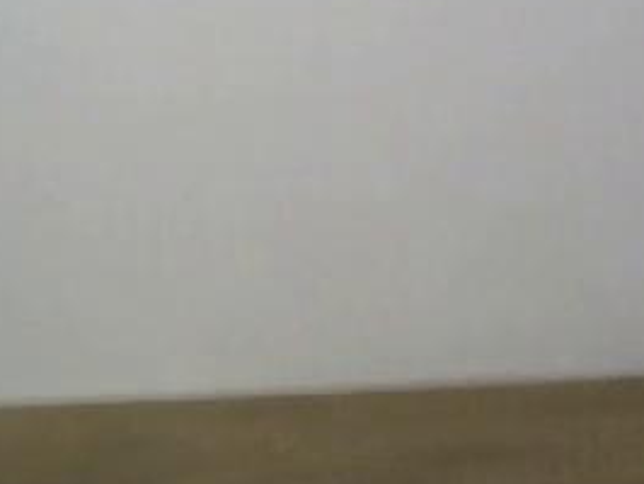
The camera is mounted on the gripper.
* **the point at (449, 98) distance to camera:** 430 millimeters
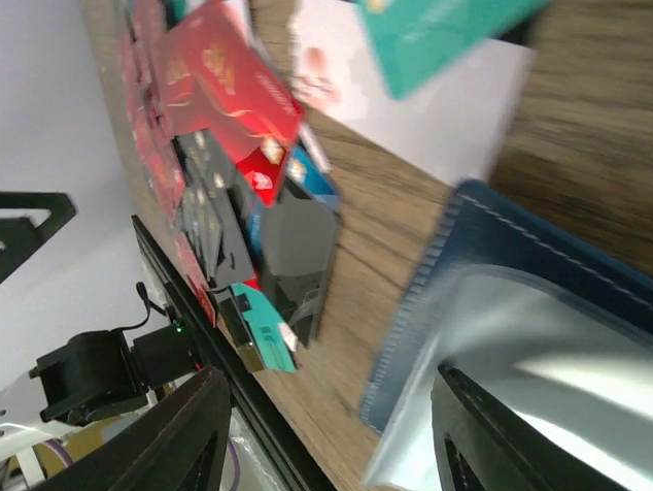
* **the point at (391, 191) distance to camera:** 126 millimeters
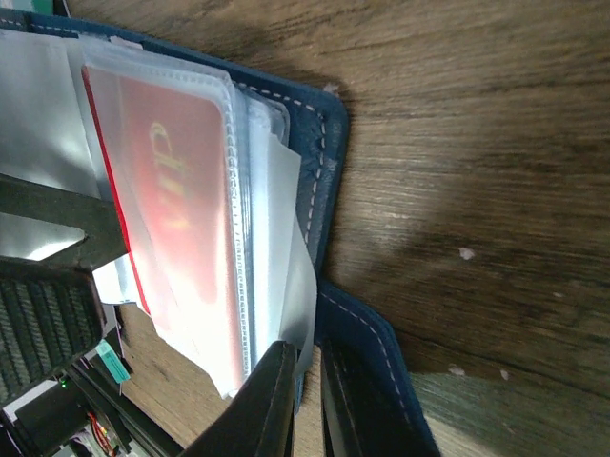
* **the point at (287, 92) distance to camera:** 69 millimeters
